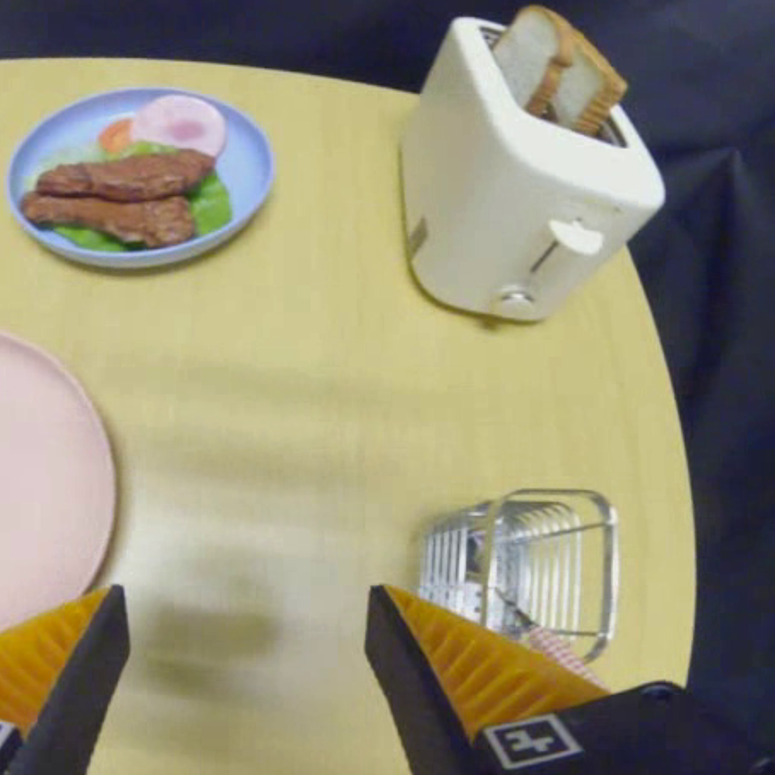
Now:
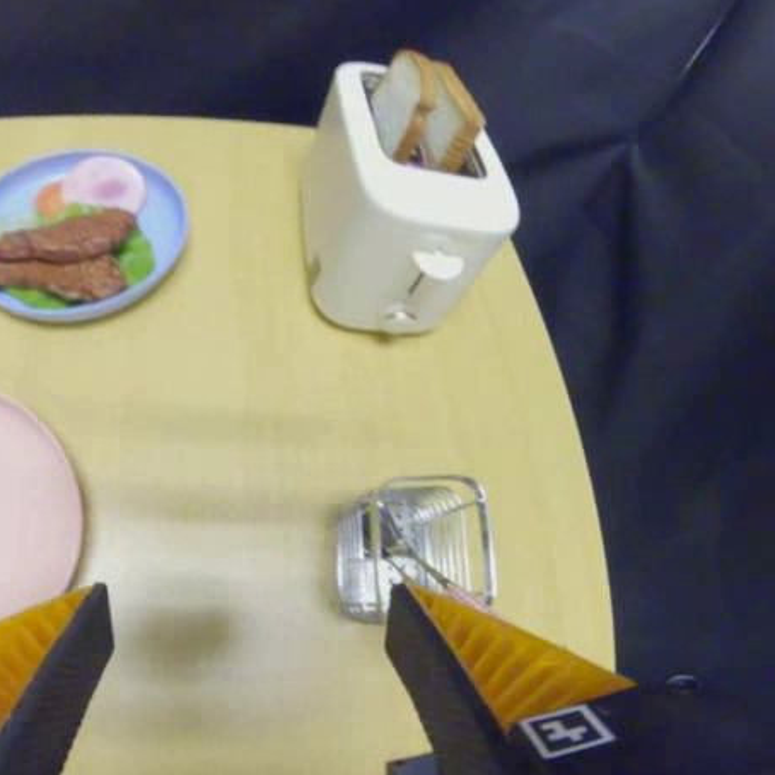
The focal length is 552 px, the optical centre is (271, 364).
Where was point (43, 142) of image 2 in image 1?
[113, 79]
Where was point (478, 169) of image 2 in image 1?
[616, 138]
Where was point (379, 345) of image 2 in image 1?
[484, 331]
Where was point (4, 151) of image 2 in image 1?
[69, 86]
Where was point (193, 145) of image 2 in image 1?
[281, 96]
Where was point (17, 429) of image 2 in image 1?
[47, 387]
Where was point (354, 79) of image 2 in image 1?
[473, 31]
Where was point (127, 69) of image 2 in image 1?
[214, 17]
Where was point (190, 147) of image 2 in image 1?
[278, 97]
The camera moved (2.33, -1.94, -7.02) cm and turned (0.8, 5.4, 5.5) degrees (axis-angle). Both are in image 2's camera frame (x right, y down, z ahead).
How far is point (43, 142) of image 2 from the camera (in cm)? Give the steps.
In image 1: (113, 79)
Lens distortion: too large to triangulate
Depth ≈ 52.8 cm
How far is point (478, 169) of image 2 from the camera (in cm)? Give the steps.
In image 1: (616, 138)
Lens distortion: too large to triangulate
Depth ≈ 37.8 cm
